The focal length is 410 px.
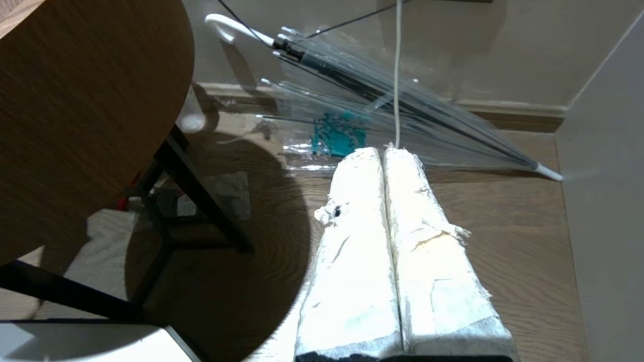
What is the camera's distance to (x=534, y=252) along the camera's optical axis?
0.694 m

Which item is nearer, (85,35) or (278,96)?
(85,35)

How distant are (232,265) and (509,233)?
1.674 ft

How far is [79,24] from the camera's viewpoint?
25.5 cm

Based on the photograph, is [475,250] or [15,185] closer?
[15,185]

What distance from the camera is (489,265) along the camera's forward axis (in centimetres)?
69.6

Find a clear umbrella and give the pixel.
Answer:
[382,101]

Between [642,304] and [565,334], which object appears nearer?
[642,304]

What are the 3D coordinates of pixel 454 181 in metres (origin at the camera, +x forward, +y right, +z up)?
(0.756, 0.251, -0.001)

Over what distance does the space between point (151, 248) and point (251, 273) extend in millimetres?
199

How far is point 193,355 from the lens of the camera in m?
0.459

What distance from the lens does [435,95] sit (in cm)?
73.0

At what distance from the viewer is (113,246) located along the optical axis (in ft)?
2.597

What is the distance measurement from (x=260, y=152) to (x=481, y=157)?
1.426ft

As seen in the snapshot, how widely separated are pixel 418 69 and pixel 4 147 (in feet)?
2.065

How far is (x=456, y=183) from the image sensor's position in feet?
2.475

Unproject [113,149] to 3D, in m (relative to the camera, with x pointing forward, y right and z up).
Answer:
(0.324, -0.162, 0.024)

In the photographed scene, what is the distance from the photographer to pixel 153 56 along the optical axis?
335mm
